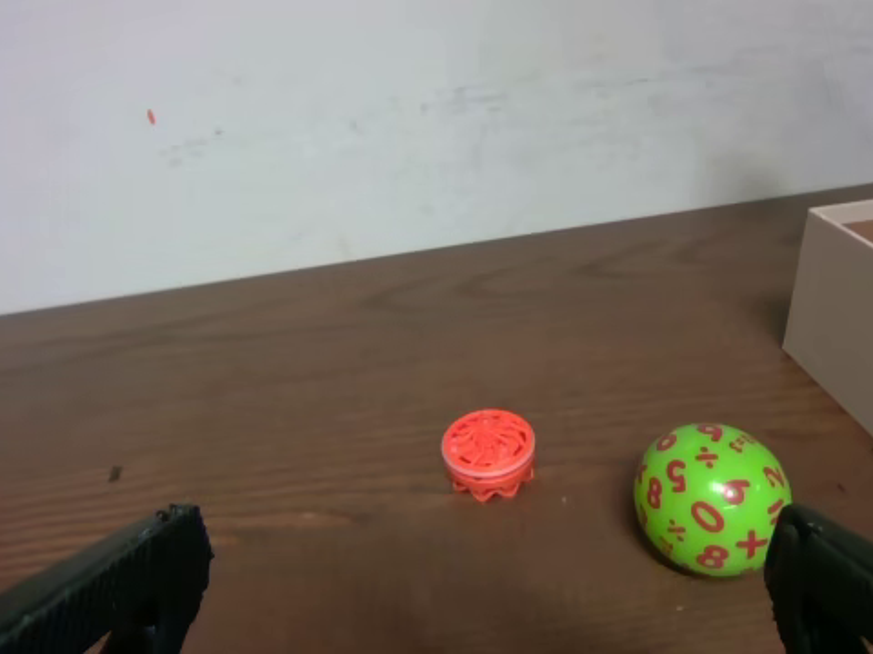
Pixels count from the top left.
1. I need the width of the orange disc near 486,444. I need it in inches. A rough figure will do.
2 inches or so.
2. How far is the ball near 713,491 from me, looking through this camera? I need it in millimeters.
About 235 millimeters.
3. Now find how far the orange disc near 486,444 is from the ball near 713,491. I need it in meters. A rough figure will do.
That's roughly 0.12 meters.
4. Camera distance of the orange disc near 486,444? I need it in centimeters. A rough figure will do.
32 centimeters or so.
